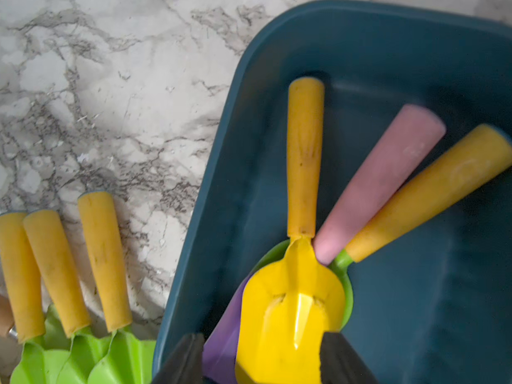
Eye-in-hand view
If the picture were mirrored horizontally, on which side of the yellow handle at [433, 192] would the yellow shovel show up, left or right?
Right.

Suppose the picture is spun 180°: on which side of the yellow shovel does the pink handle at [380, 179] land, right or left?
Left.

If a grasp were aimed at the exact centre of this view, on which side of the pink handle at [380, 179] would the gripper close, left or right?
Left.

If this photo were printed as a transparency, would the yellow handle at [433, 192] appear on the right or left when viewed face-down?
Left.

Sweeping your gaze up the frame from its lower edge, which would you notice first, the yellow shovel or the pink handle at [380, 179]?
The yellow shovel.

